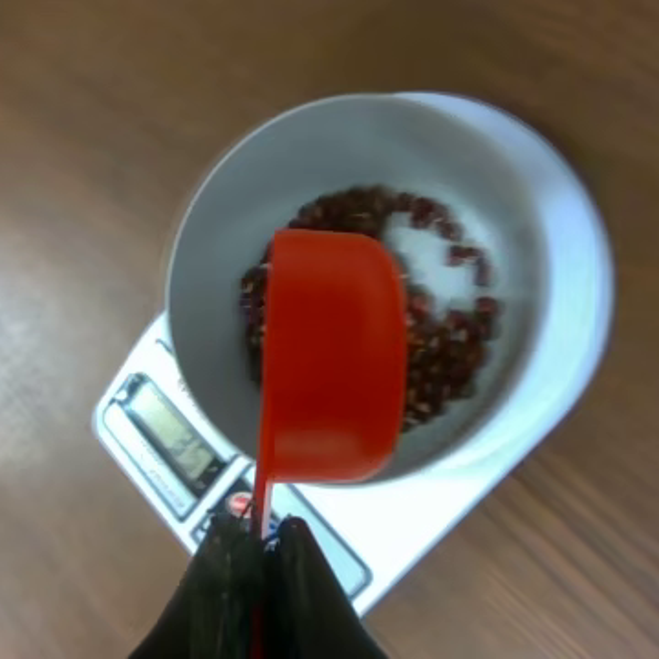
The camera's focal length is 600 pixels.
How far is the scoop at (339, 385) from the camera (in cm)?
10.4
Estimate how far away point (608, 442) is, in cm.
22.0
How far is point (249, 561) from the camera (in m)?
0.077
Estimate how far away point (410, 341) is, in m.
0.207
